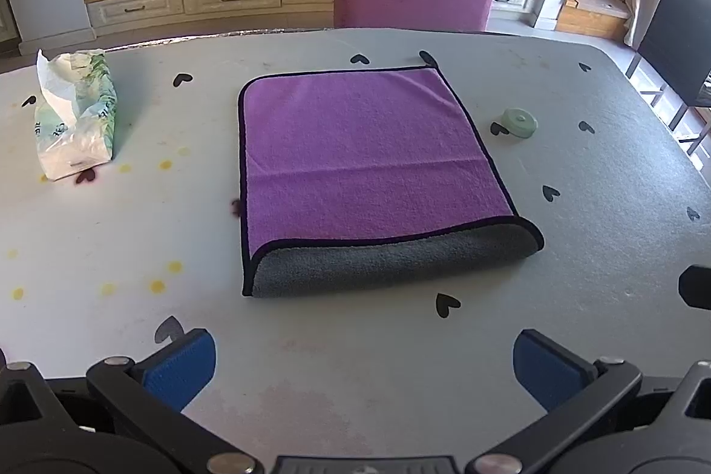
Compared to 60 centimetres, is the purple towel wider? No.
